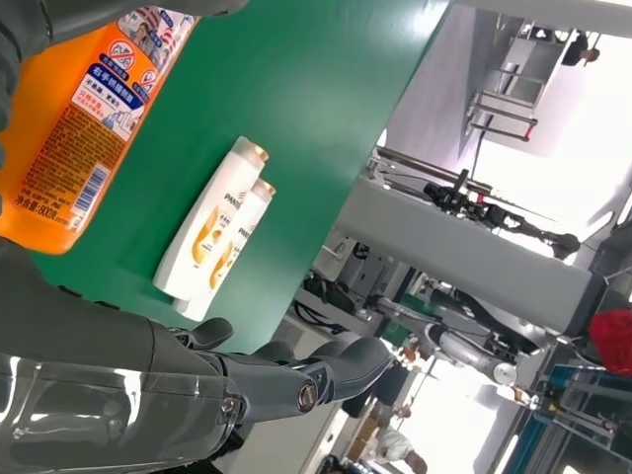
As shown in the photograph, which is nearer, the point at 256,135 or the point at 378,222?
the point at 256,135

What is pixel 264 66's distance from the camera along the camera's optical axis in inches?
18.68

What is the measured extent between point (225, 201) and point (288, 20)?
0.217 meters

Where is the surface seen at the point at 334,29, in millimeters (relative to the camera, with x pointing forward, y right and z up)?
(572, 23, 278)

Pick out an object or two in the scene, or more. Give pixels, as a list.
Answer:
- orange bottle (80, 109)

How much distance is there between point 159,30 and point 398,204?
1.655 meters

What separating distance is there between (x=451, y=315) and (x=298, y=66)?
1.590m

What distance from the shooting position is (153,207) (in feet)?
1.361

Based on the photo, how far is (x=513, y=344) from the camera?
1.707m

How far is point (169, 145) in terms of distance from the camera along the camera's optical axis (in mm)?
400

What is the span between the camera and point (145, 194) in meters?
0.398

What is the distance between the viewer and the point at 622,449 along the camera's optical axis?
8.534ft

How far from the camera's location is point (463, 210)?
2039mm

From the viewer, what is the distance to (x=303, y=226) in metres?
0.771

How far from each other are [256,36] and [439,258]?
53.98 inches

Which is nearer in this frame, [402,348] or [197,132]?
[197,132]

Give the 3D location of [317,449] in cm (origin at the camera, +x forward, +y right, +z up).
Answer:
(236.2, 0.5, -119.1)

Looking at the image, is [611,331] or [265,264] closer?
[265,264]
